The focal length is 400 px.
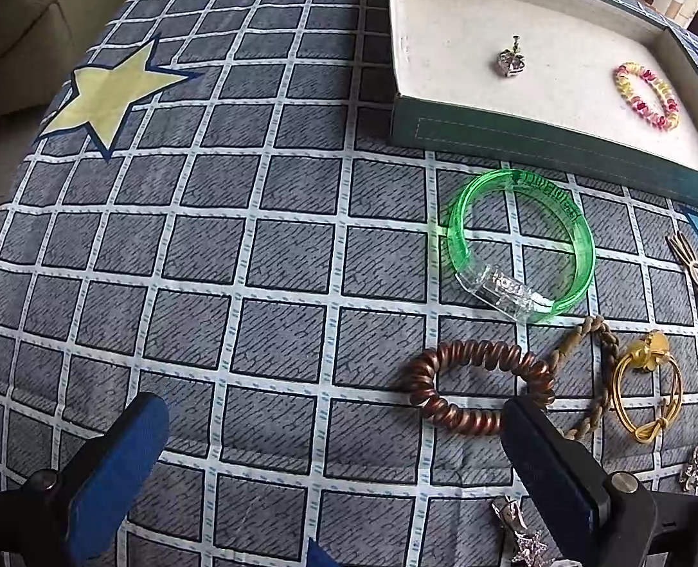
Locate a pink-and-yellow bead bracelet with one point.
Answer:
(646, 94)

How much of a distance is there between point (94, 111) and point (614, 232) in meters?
0.343

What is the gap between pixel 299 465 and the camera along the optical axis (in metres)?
0.149

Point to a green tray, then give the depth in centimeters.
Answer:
(553, 146), 18.1 centimeters

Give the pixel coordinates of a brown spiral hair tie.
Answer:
(476, 384)

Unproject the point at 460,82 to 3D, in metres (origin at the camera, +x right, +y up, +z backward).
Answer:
(0.071, 0.125, -0.219)

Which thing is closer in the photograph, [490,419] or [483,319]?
[490,419]

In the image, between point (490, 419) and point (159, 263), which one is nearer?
point (490, 419)

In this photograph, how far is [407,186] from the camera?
0.194 metres

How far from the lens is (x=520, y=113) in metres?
0.211

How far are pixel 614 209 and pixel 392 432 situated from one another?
178mm

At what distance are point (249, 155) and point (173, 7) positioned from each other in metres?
0.211

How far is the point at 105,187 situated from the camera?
19.3cm

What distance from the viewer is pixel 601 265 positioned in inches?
7.14

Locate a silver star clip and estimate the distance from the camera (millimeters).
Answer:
(526, 545), 132 millimeters

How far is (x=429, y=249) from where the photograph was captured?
181mm

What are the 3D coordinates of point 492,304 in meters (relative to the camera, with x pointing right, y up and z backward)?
(0.064, -0.009, -0.170)

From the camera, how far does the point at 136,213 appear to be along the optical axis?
187 millimetres

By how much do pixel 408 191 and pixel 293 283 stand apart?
2.88 inches

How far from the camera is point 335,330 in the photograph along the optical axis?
169 millimetres

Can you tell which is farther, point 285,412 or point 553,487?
point 285,412

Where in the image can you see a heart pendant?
[512, 61]

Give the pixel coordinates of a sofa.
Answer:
(25,9)
